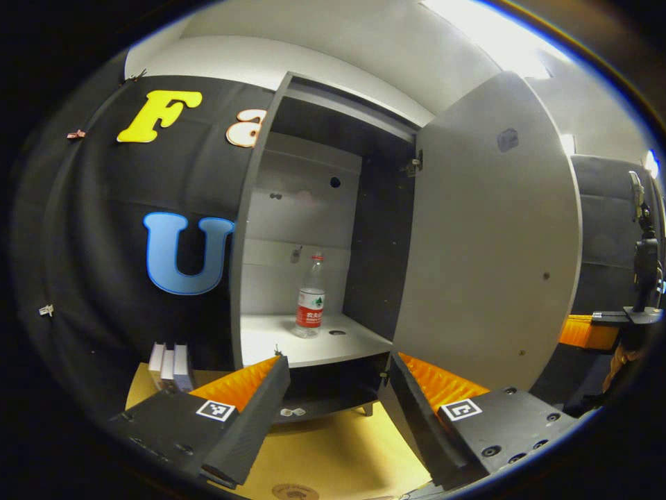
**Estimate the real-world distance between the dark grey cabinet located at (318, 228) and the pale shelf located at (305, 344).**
38.4 centimetres

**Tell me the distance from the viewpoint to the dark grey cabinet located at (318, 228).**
67.7 centimetres

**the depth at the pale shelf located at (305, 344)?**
45.9 centimetres

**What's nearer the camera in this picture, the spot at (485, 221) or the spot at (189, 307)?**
The spot at (485, 221)

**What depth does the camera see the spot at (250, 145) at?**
73.1 centimetres

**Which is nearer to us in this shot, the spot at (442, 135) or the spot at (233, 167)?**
The spot at (442, 135)

